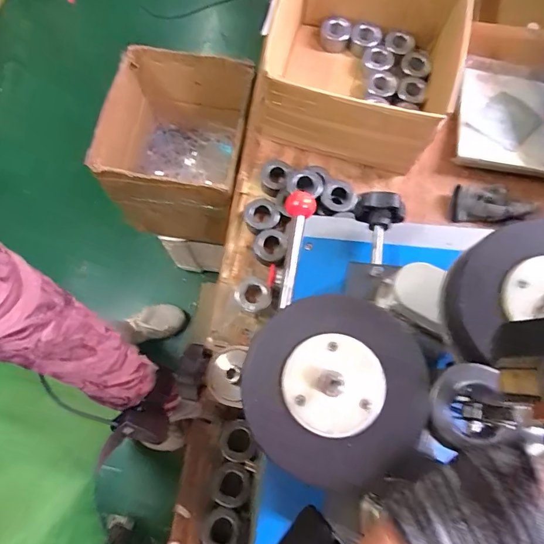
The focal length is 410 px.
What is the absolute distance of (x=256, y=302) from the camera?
2.323ft

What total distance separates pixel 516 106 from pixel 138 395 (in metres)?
0.879

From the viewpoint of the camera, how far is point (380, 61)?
0.839 metres

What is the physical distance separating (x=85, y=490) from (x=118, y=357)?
1.502 feet

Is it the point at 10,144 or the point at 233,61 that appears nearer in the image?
the point at 233,61

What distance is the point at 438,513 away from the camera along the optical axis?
0.764 ft

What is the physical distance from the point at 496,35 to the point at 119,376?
3.367 ft

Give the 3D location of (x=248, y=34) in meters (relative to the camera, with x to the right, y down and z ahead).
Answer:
(-0.106, -1.060, 1.823)

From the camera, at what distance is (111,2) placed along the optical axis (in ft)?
5.869

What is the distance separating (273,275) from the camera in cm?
66.9

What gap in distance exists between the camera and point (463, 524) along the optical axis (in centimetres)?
22.2

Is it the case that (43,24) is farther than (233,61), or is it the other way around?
(43,24)

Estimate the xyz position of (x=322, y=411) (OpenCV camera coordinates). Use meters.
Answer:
(0.035, 0.098, 0.286)

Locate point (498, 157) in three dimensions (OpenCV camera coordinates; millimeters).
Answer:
(433, -218, 779)

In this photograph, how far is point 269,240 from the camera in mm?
741

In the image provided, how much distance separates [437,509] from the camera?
234 millimetres

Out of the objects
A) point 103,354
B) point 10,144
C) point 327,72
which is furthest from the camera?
point 10,144

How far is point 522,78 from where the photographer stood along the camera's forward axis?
2.844 ft

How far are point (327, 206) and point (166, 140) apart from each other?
56.5 cm

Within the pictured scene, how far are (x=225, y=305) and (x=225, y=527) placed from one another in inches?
13.69

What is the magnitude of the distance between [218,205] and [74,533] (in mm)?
650

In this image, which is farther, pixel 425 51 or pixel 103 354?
pixel 425 51

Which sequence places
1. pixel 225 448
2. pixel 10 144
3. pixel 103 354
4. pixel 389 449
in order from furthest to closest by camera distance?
pixel 10 144
pixel 225 448
pixel 103 354
pixel 389 449
